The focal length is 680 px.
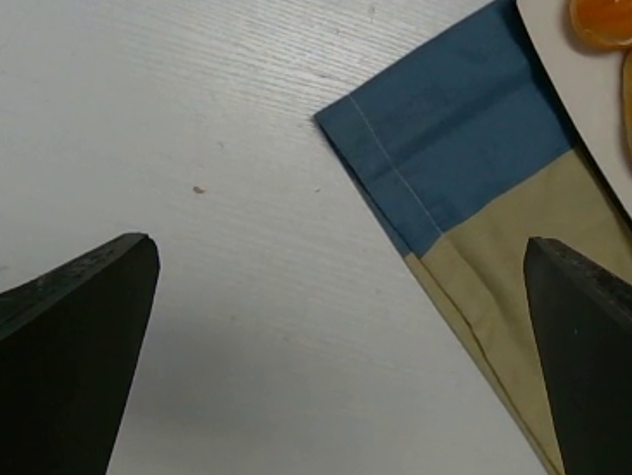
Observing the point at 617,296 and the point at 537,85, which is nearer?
the point at 617,296

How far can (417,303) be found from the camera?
431 mm

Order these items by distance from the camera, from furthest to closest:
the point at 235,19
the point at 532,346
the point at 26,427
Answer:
the point at 532,346 → the point at 235,19 → the point at 26,427

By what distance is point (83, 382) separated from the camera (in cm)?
11.9

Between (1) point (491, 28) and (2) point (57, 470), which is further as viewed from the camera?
(1) point (491, 28)

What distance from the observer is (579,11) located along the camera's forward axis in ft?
1.265

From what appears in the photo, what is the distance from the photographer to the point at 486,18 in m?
0.406

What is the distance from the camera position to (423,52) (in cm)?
40.6

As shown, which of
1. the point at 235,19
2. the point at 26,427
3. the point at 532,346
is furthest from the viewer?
the point at 532,346

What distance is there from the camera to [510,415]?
44.4 centimetres

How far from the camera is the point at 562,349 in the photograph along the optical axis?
0.126m

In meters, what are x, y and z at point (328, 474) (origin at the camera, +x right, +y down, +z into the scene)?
(0.009, 0.147, 0.438)

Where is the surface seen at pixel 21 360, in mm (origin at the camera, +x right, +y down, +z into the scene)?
(-40, 17, 97)

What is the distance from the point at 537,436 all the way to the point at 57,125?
35.7 centimetres

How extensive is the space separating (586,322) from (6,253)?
37.0cm

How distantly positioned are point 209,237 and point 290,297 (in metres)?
0.062

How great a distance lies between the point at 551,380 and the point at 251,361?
0.308m

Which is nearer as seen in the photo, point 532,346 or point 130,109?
point 130,109

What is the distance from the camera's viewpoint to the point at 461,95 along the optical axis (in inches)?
16.12

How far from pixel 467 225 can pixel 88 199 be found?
0.229 metres

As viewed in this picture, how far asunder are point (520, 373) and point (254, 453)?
0.175 m

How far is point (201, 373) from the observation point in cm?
42.4

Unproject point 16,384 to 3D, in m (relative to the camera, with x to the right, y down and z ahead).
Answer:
(-0.040, 0.020, 0.096)
